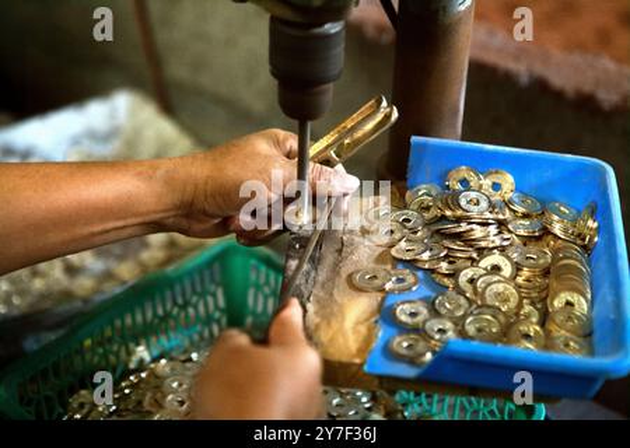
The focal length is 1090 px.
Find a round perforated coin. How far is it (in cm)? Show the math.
Pixel: (371, 279)
Edge pixels: (352, 280), (391, 277)
Size in pixels = sqrt((391 - 352)**2 + (280 - 277)**2) = 39 px
True size ~ 3.0 cm
Depth = focal length * true size / size in pixels = 1090 * 3.0 / 39 = 83.8 cm
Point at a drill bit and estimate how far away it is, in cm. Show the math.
Pixel: (304, 165)
Edge pixels: (304, 121), (304, 223)
Size in pixels = 223 - 121 = 102 px
True size ~ 7.3 cm
Depth = focal length * true size / size in pixels = 1090 * 7.3 / 102 = 78.0 cm
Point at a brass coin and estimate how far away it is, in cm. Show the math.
Pixel: (410, 349)
Edge pixels: (389, 342), (431, 354)
Size in pixels = sqrt((431 - 389)**2 + (354 - 342)**2) = 44 px
True size ~ 3.1 cm
Depth = focal length * true size / size in pixels = 1090 * 3.1 / 44 = 76.8 cm
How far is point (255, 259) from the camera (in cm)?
119.7
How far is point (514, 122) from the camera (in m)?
1.216
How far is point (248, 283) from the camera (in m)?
1.216
